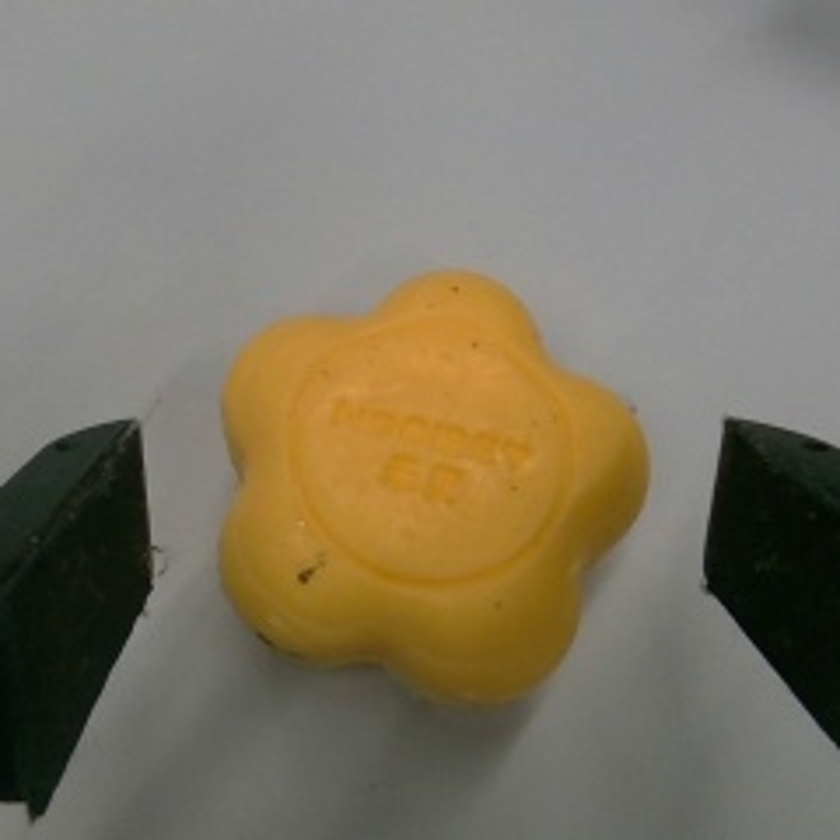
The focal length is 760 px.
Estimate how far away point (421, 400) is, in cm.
10.7
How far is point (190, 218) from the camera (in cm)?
16.0
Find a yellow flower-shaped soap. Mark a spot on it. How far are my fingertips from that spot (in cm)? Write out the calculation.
Where the fingertips would meet: pixel (411, 470), depth ≈ 11.4 cm
Yellow flower-shaped soap: pixel (442, 463), depth ≈ 10.3 cm
Ahead = object depth - fingertip depth = 10.3 - 11.4 = -1.1 cm
Right of the fingertips ≈ 0.3 cm
Down from the fingertips ≈ -0.2 cm
Straight-line distance = √(ahead² + right² + down²) = √((-1.1)² + 0.3² + (-0.2)²) = 1.2 cm
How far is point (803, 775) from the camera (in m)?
0.12
